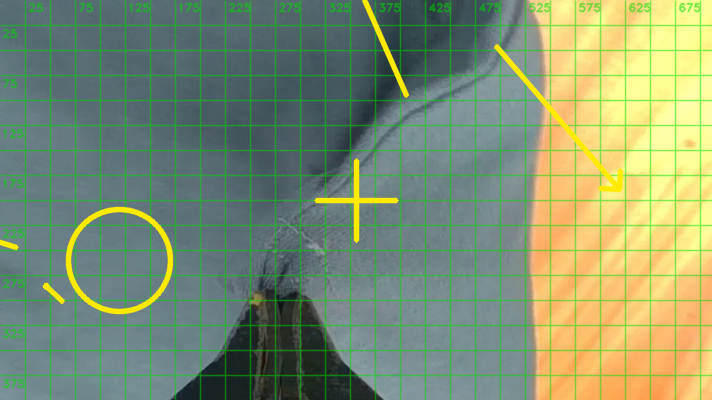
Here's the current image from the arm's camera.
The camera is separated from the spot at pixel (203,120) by 19.8 cm.
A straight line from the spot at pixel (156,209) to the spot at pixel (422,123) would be 8.0 cm long.
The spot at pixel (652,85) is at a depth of 20.9 cm.
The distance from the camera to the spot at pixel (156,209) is 21.1 cm.
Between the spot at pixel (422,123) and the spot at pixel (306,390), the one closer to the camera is the spot at pixel (306,390).
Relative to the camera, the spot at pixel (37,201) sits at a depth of 20.7 cm.
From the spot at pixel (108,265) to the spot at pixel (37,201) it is 2.8 cm.
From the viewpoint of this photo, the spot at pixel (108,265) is 22.0 cm away.
